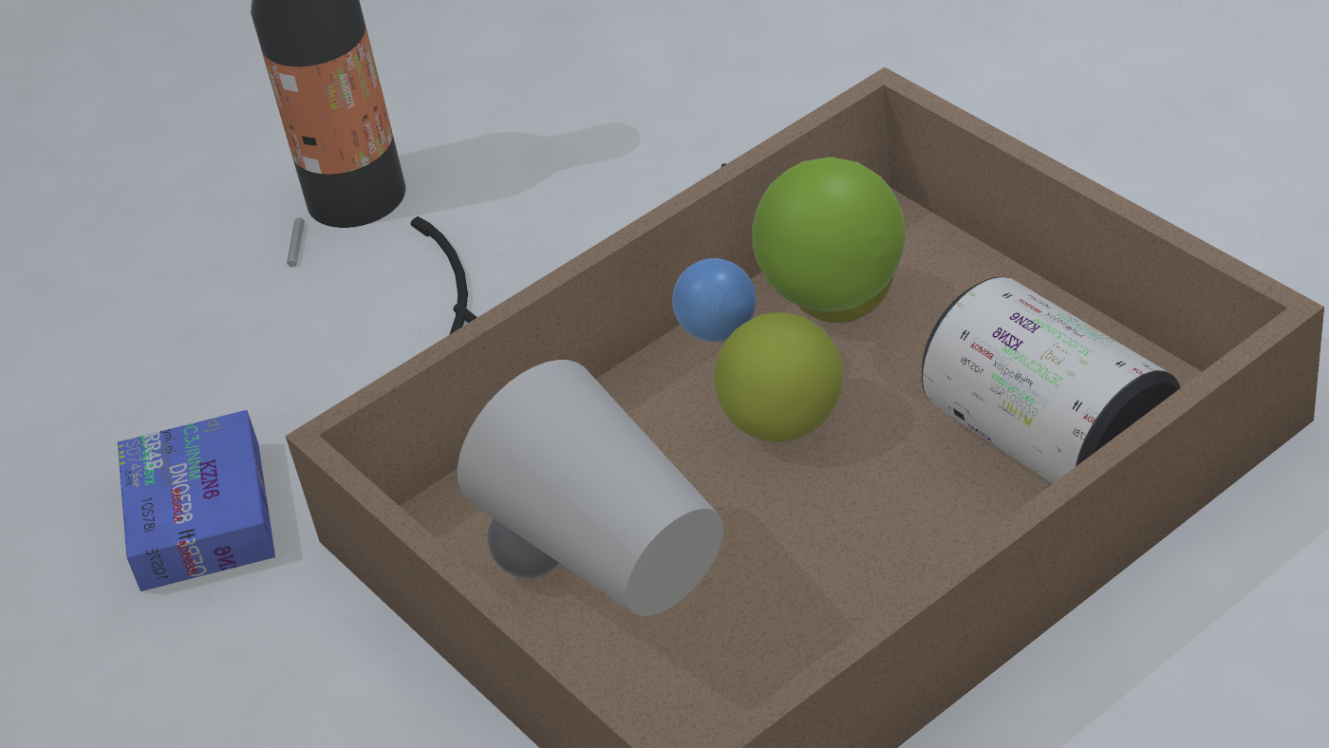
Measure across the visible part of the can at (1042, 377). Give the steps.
Real size ≈ 7.2 cm
Edges: (997, 446), (1080, 321)
Size in pixels = √((1080 - 997)² + (446 - 321)²) = 150 px
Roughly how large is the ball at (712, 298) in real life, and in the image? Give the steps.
Real size ≈ 4.2 cm
Edges: (682, 325), (745, 271)
Size in pixels = √((745 - 682)² + (325 - 271)²) = 83 px
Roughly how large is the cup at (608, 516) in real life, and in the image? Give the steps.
Real size ≈ 12.5 cm
Edges: (491, 399), (687, 595)
Size in pixels = √((687 - 491)² + (595 - 399)²) = 277 px
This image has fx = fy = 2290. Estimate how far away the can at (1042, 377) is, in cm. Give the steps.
Distance = focal length × real size / size in pixels = 2290 × 7.2 / 150 = 109.9 cm
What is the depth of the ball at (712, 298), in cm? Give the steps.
Distance = focal length × real size / size in pixels = 2290 × 4.2 / 83 = 115.9 cm
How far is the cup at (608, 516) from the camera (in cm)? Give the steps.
Distance = focal length × real size / size in pixels = 2290 × 12.5 / 277 = 103.3 cm
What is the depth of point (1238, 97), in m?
1.336
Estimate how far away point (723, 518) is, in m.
1.132
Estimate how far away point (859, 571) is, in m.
1.095
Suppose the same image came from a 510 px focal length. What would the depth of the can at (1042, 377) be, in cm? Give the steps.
Distance = focal length × real size / size in pixels = 510 × 7.2 / 150 = 24.5 cm
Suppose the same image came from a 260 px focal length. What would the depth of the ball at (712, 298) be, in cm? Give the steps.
Distance = focal length × real size / size in pixels = 260 × 4.2 / 83 = 13.2 cm
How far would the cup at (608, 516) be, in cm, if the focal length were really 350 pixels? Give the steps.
Distance = focal length × real size / size in pixels = 350 × 12.5 / 277 = 15.8 cm
